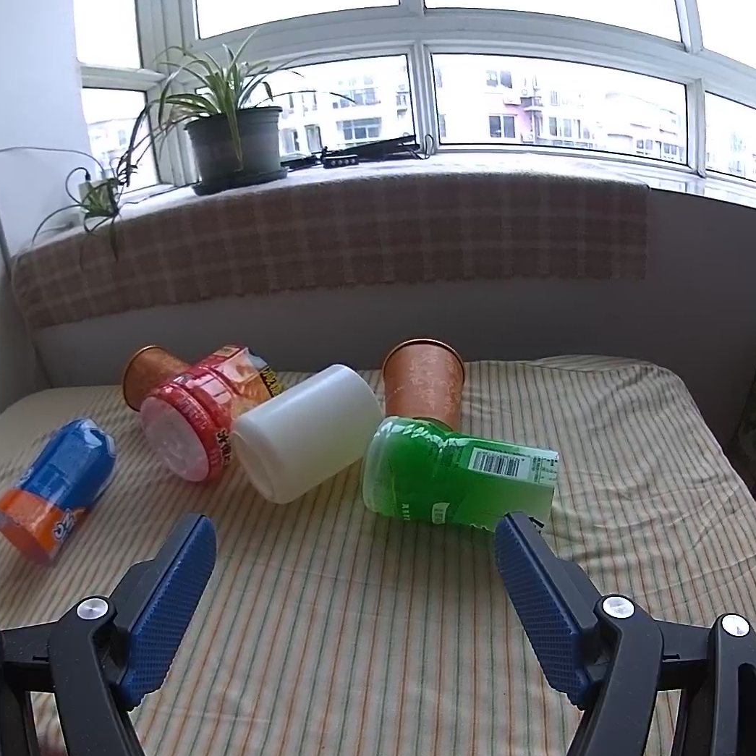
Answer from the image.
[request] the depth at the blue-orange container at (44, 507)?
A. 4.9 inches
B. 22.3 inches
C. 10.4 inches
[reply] C. 10.4 inches
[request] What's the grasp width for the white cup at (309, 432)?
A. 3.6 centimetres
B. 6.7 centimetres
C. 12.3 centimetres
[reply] B. 6.7 centimetres
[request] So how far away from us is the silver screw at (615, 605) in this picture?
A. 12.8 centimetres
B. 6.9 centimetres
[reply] B. 6.9 centimetres
